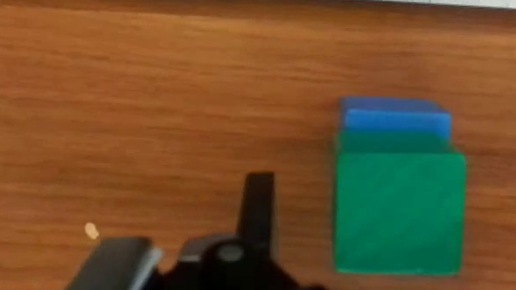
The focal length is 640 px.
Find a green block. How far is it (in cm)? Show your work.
Pixel: (399, 211)
Opposite edges: (334, 201), (463, 205)
Apparent span = √((463 - 334)² + (205 - 201)²) = 129 px
Actual span ≈ 2.9 cm
Distance from the camera = focal length × actual span / apparent span = 640 × 2.9 / 129 = 14.4 cm
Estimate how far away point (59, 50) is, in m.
0.205
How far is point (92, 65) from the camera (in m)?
0.206
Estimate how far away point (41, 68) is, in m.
0.206
